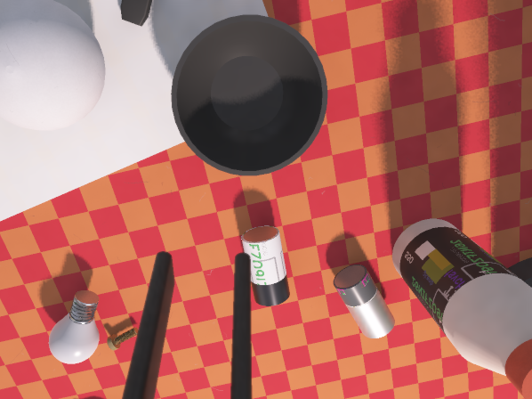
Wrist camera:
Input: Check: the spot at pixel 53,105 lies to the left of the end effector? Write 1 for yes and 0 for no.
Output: 1
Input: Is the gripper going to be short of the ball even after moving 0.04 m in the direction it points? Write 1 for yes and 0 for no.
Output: 1
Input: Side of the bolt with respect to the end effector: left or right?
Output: That's left.
